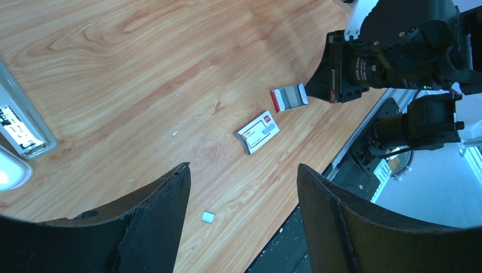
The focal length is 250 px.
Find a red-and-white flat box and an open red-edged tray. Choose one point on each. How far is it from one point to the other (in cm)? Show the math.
Red-and-white flat box: pixel (257, 131), depth ≈ 37.7 cm
Open red-edged tray: pixel (289, 96), depth ≈ 41.8 cm
Difference across the image ≈ 8.2 cm
Depth difference = 41.8 - 37.7 = 4.1 cm
Total distance = √(difference across the image² + depth difference²) = √(8.2² + 4.1²) = 9.2 cm
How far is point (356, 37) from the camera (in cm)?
33.4
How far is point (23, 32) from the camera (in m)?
0.271
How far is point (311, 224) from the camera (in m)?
0.116
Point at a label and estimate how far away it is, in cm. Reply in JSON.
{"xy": [20, 132], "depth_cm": 22.8}
